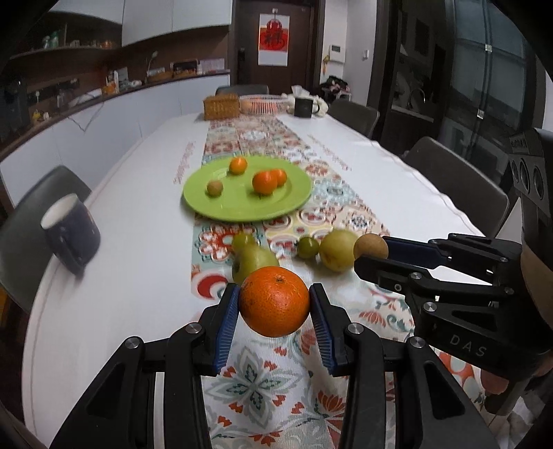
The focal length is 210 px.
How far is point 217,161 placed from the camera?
0.406m

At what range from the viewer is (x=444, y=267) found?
0.246 metres

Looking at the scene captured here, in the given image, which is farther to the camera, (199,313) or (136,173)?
(136,173)

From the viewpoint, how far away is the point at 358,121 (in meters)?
0.772

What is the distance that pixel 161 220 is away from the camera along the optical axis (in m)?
0.299

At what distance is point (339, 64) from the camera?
171.1cm

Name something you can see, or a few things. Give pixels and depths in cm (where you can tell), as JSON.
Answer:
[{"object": "black mug", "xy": [303, 106], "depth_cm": 82.2}, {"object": "white basket", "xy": [261, 104], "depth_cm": 82.2}, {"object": "wicker box", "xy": [221, 107], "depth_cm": 77.1}, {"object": "small brown fruit", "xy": [214, 188], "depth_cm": 32.6}, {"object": "green plate", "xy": [242, 207], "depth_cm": 31.8}, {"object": "dark blue mug", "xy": [71, 237]}]

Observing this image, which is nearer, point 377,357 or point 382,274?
point 377,357

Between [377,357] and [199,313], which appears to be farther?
[199,313]

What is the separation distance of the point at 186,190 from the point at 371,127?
75.4 cm

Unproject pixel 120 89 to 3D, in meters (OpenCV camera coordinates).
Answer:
(-1.289, -1.213, 1.105)

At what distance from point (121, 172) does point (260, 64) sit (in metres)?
2.145

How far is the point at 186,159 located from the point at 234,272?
0.392 meters

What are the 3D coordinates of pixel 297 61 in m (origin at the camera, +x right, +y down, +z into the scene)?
(0.267, -1.949, 1.789)

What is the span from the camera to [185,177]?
1.318 ft

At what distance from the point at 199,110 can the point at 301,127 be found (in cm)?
138.2

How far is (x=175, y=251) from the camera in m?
0.254

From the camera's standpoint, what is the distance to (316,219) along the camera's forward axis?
0.310 metres
